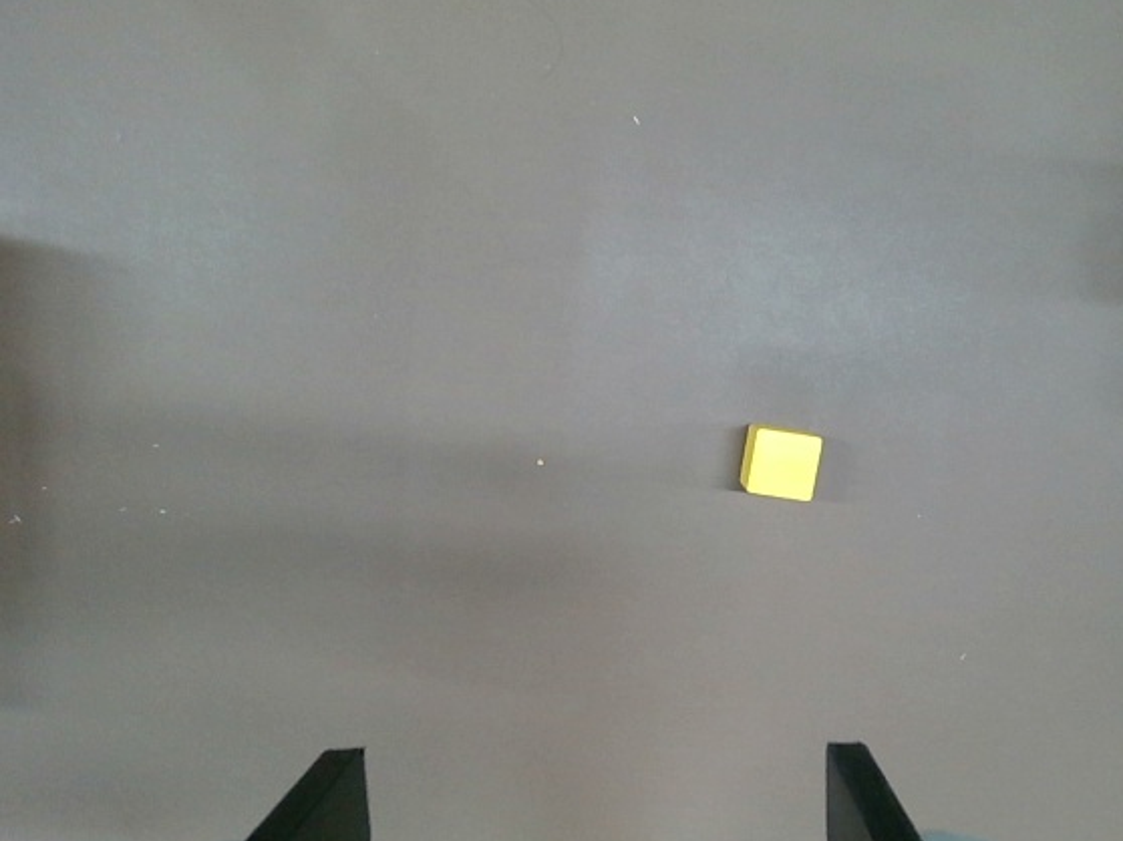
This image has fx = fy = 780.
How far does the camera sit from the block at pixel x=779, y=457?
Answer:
0.585 meters
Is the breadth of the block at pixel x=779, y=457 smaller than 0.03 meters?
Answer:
no
